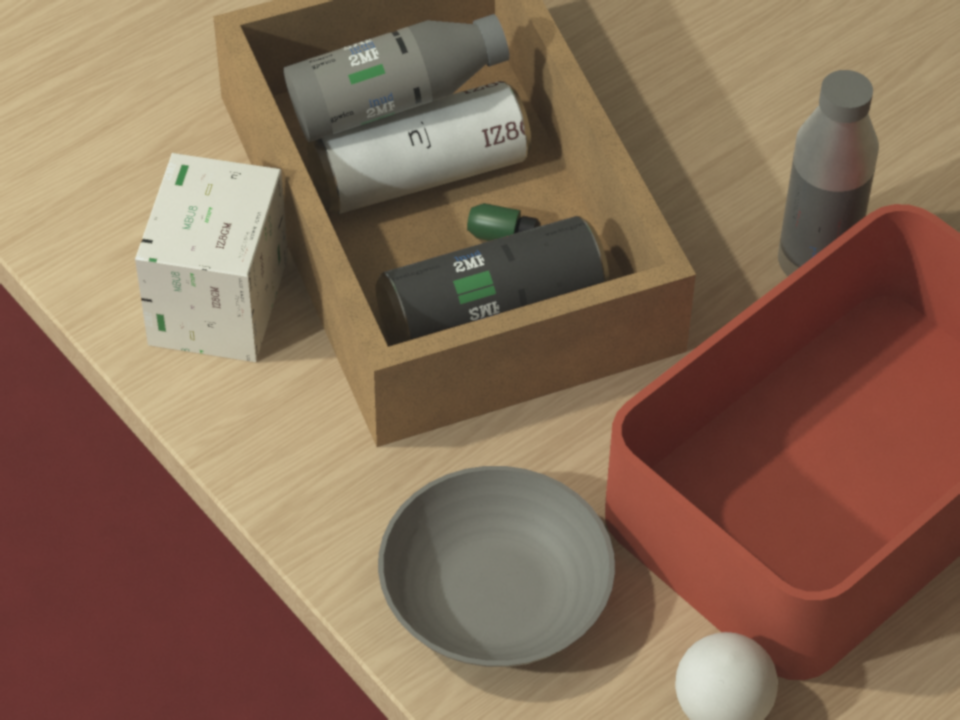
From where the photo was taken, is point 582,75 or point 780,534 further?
point 582,75

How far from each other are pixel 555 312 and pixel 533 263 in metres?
0.059

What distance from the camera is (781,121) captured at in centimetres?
170.2

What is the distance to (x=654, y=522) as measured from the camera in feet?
4.770

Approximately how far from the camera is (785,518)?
1511 mm

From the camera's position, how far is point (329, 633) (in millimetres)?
1471

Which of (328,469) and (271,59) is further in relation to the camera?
(271,59)

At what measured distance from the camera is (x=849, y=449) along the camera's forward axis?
1.541 m

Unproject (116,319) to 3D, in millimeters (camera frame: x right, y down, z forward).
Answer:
(-222, -25, 1598)

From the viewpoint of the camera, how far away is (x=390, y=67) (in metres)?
1.589

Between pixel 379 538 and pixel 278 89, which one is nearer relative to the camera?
pixel 379 538

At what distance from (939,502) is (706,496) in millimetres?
154

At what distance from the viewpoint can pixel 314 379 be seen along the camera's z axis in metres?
1.572

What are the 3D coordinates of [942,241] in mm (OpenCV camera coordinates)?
(274, -70, 1545)

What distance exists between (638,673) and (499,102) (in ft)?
1.278

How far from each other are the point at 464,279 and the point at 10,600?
103.0 cm

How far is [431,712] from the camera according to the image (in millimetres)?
1435
